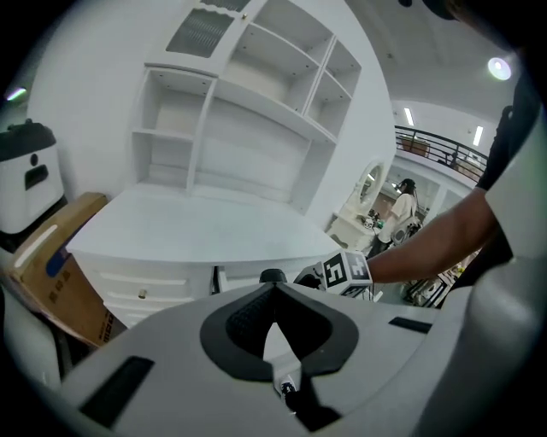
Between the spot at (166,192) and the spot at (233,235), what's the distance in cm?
38.3
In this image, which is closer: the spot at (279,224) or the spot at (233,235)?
spot at (233,235)
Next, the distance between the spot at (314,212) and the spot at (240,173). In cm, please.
81.7
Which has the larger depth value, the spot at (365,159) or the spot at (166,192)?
spot at (365,159)
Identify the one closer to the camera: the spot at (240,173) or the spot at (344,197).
spot at (240,173)
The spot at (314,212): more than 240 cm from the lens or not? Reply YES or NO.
NO
